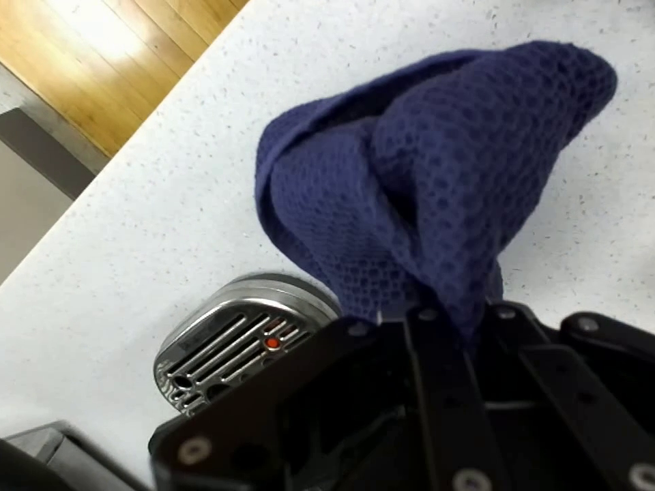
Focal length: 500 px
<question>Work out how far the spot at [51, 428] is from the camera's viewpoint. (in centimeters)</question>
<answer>about 58.3 cm</answer>
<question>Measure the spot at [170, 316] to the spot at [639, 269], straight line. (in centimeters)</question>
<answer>about 37.9 cm</answer>
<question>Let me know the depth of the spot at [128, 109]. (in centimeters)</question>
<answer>about 133.3 cm</answer>
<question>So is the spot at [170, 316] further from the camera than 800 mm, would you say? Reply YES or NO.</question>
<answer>NO</answer>
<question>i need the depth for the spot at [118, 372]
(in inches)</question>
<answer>about 20.6 in</answer>
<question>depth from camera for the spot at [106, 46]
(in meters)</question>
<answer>about 1.248 m</answer>
